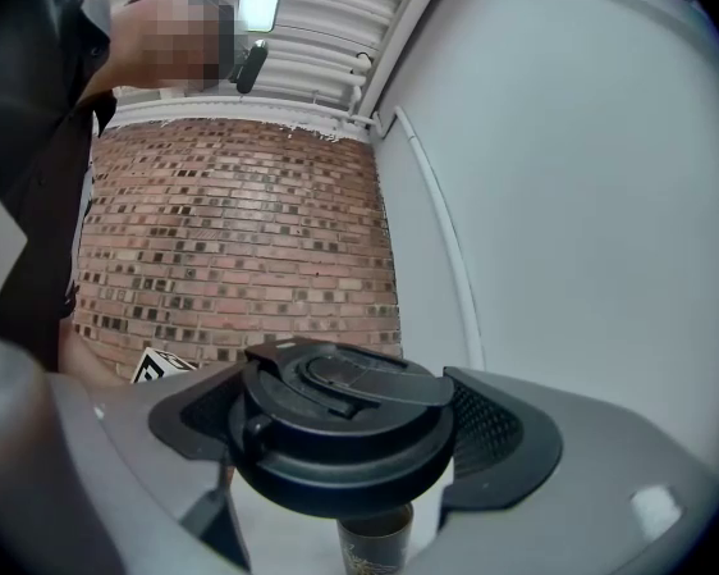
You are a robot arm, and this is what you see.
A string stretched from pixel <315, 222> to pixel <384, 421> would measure 91 centimeters.
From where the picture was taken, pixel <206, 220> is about 67 centimeters away.
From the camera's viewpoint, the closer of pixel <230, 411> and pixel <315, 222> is pixel <230, 411>.
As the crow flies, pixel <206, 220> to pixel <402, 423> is 97 centimeters.
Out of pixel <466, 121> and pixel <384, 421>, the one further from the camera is pixel <466, 121>.
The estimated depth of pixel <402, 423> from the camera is 7 centimeters.
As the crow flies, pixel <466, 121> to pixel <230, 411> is 88 centimeters.
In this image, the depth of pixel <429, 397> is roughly 8 centimeters.
